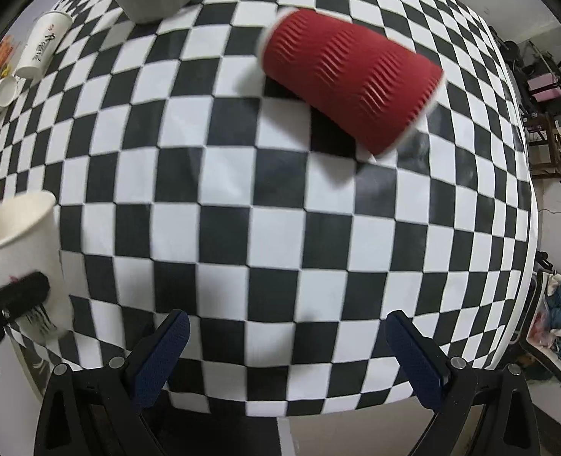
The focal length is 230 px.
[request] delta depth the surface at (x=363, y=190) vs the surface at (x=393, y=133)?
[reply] 6.5 cm
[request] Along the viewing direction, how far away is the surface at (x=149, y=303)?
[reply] 17.0 cm
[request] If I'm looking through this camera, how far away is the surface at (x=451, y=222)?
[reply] 19.0 cm
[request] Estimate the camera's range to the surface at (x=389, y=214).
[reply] 18.3 cm
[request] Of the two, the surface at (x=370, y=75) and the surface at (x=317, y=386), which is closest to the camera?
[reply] the surface at (x=370, y=75)
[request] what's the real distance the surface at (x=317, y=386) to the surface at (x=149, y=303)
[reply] 17.5 cm
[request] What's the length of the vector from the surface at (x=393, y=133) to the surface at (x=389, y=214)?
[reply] 8.5 cm
